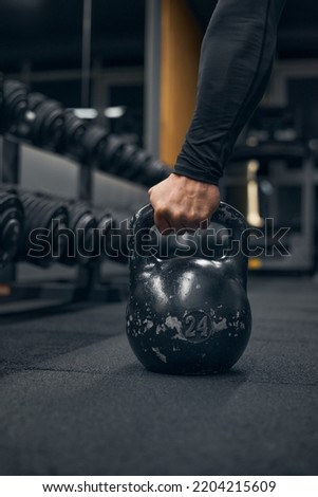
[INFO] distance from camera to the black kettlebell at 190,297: 1.4 m
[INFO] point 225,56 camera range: 1.3 m
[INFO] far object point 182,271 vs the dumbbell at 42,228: The dumbbell at 42,228
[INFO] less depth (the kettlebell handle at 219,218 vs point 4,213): The kettlebell handle at 219,218
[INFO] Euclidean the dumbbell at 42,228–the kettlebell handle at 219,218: 0.7 m
